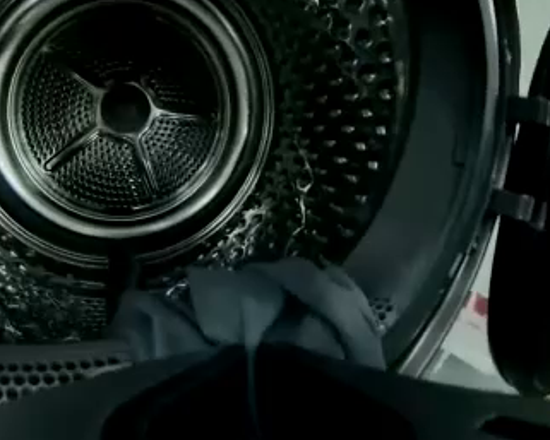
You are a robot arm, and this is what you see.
depth to the spot at pixel column 346, row 50: 0.325 m
measured depth of the otherwise bare drum at column 124, row 108: 0.393 m
